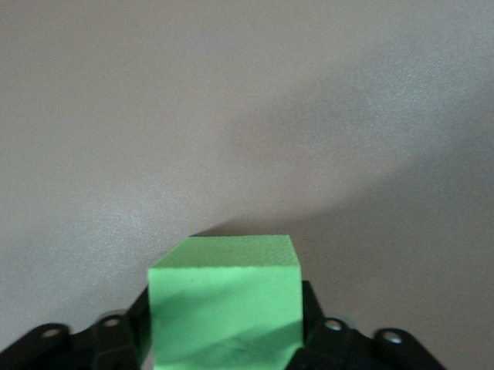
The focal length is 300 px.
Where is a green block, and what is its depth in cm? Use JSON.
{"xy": [225, 293], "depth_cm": 11.6}
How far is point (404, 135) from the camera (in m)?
0.169
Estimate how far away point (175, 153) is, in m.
0.176
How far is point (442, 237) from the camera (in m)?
0.171
